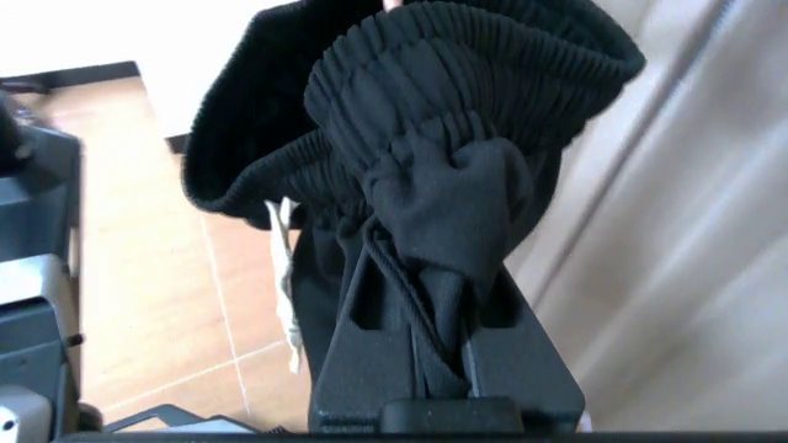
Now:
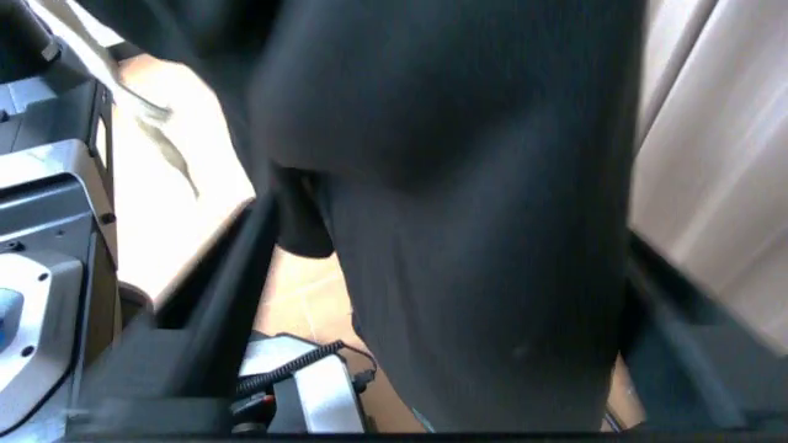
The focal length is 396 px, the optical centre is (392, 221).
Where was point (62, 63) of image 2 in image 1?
[37, 162]
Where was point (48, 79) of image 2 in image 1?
[22, 179]
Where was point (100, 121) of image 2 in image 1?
[72, 228]
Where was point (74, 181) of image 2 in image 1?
[45, 305]
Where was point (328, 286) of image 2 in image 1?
[266, 357]
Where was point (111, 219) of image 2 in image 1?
[78, 341]
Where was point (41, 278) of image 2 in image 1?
[6, 427]
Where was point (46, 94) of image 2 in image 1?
[18, 196]
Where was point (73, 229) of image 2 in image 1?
[39, 359]
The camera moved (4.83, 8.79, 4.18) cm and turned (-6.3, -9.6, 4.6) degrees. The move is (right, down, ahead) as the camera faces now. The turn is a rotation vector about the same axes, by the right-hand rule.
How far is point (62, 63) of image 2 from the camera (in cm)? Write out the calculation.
Same point in image 1: (37, 162)
Lens distortion: too large to triangulate
Depth by eye ≈ 42.2 cm
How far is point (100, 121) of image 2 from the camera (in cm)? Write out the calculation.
Same point in image 1: (72, 228)
Lens distortion: small
Without the rotation = (72, 228) rotated by (6.3, 9.6, -4.6) degrees = (169, 206)
Parallax in y = 206 - 121 = 85 px
Pixels from centre = 206 - 221 = -15 px
Depth = (focal length · move down - pixels from centre · move ahead) / parallax = (396 · 8.79 - (-15) · 4.18) / 85 = (3480.84 - (-62.7)) / 85 = 3543.54 / 85 = 41.7 cm
